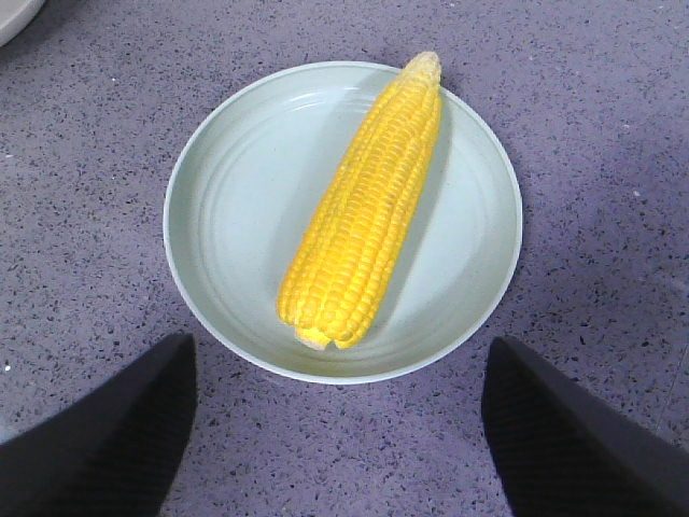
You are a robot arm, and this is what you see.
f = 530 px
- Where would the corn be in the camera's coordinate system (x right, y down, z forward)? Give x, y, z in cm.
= [-0.5, 2.3, 25.2]
